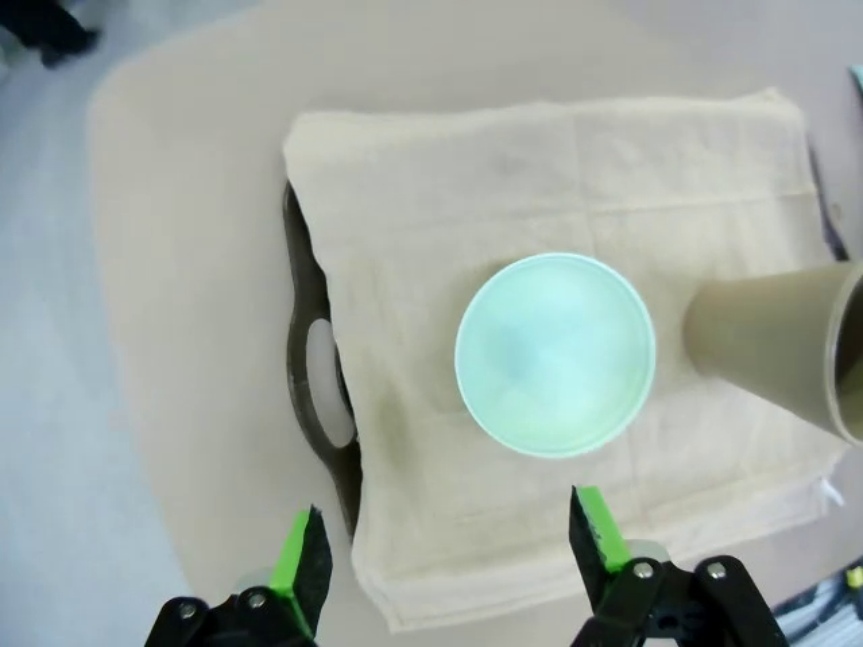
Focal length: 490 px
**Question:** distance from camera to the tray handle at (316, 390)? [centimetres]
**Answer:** 31.8 cm, roughly.

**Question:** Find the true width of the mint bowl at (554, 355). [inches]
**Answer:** Something like 4.6 in.

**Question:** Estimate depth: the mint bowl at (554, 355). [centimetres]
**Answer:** The mint bowl at (554, 355) sits about 29.9 cm away.

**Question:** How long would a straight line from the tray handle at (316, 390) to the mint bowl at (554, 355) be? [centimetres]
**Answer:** Close to 15.7 cm.

